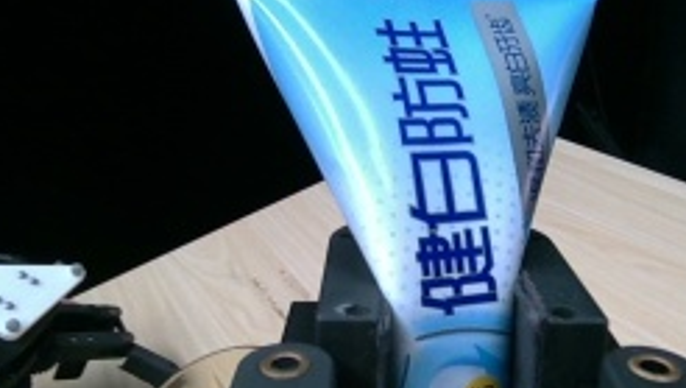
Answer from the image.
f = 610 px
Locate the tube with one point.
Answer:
column 441, row 224
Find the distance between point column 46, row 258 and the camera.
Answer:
98.3 cm
